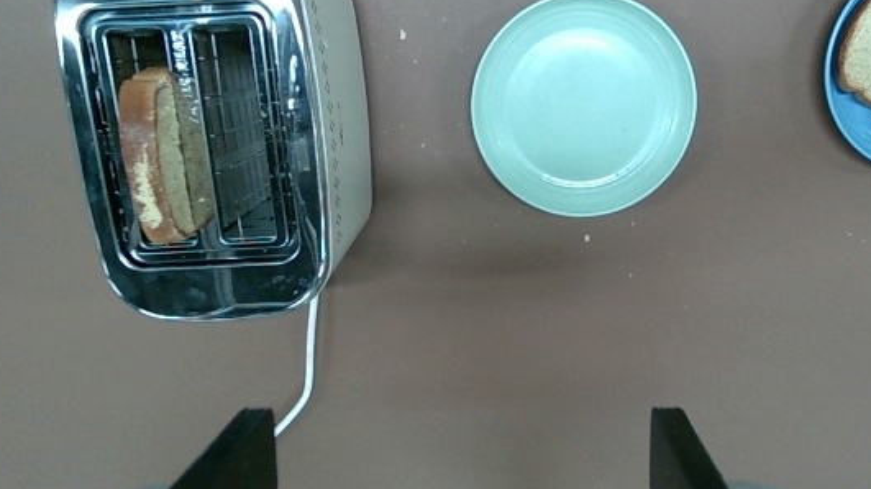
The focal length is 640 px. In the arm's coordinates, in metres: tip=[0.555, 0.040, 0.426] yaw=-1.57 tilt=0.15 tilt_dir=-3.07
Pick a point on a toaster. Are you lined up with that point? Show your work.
Toaster: pixel (250, 25)
Spot straight below the gripper: (487, 138)
Gap right in the picture ~ -0.139 m
Gap up in the picture ~ 0.103 m
Picture right, in the arm's axes = (cos(yaw), sin(yaw)) = (cos(-1.57), sin(-1.57)) = (0.001, -1.000)
Picture up, in the arm's axes = (-sin(yaw), cos(yaw)) = (1.000, 0.001)
Move = gap right * picture right + gap up * picture up = -0.139 * (0.001, -1.000) + 0.103 * (1.000, 0.001) = (0.103, 0.139) m
Goal = tip + move = (0.555, 0.040) + (0.103, 0.139) = (0.658, 0.179) m
Distance to move = sqrt(0.103**2 + 0.139**2) = 0.173 m
Lined up (within 0.02 m)? 0.173 >= 0.02, so no
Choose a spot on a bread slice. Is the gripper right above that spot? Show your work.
Bread slice: pixel (163, 133)
Spot straight below the gripper: (487, 138)
Gap right in the picture ~ -0.183 m
Gap up in the picture ~ 0.043 m
Picture right, in the arm's axes = (cos(yaw), sin(yaw)) = (cos(-1.57), sin(-1.57)) = (0.001, -1.000)
Picture up, in the arm's axes = (-sin(yaw), cos(yaw)) = (1.000, 0.001)
Move = gap right * picture right + gap up * picture up = -0.183 * (0.001, -1.000) + 0.043 * (1.000, 0.001) = (0.043, 0.183) m
Goal = tip + move = (0.555, 0.040) + (0.043, 0.183) = (0.598, 0.223) m
Distance to move = sqrt(0.043**2 + 0.183**2) = 0.188 m
Lined up (within 0.02 m)? 0.188 >= 0.02, so no
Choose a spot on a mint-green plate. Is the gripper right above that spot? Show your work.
Mint-green plate: pixel (586, 91)
Spot straight below the gripper: (487, 138)
Gap right in the picture ~ 0.090 m
Gap up in the picture ~ 0.039 m
Picture right, in the arm's axes = (cos(yaw), sin(yaw)) = (cos(-1.57), sin(-1.57)) = (0.001, -1.000)
Picture up, in the arm's axes = (-sin(yaw), cos(yaw)) = (1.000, 0.001)
Move = gap right * picture right + gap up * picture up = 0.090 * (0.001, -1.000) + 0.039 * (1.000, 0.001) = (0.039, -0.090) m
Goal = tip + move = (0.555, 0.040) + (0.039, -0.090) = (0.594, -0.050) m
Distance to move = sqrt(0.039**2 + (-0.090)**2) = 0.098 m
Lined up (within 0.02 m)? 0.098 >= 0.02, so no
